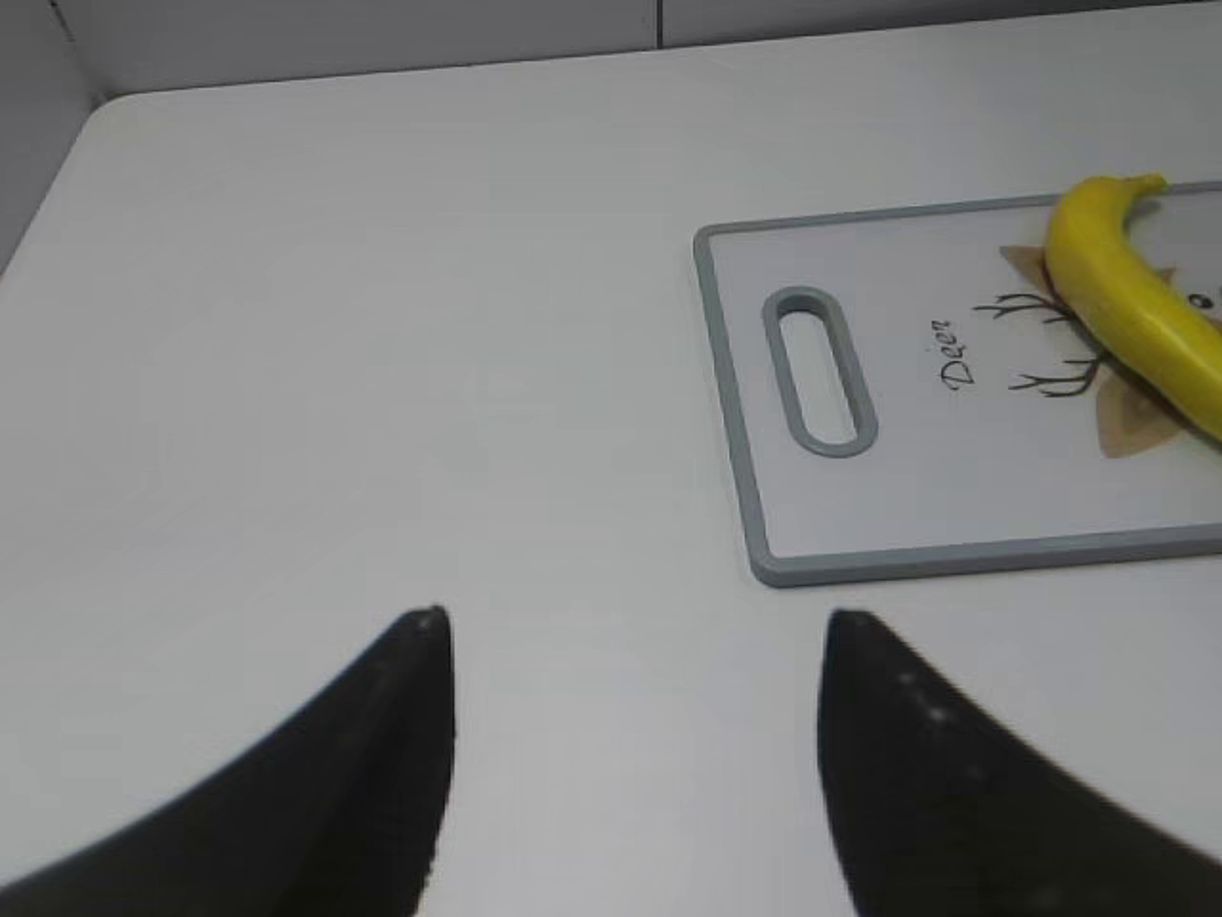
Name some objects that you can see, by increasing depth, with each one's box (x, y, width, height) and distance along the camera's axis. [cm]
1. white cutting board: [695, 185, 527, 401]; 40.6 cm
2. yellow banana: [1044, 174, 178, 265]; 43.7 cm

